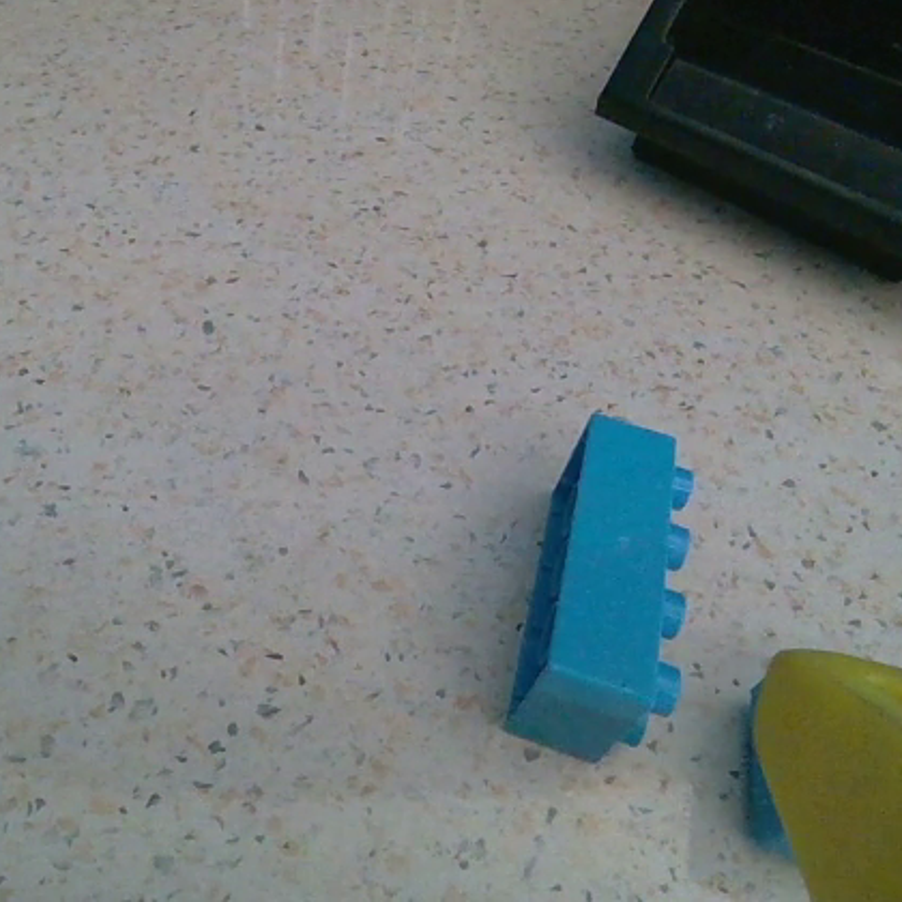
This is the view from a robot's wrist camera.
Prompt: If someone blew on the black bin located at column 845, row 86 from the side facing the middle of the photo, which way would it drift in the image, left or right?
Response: Right

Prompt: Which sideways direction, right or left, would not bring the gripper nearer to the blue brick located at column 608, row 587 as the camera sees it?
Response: Left

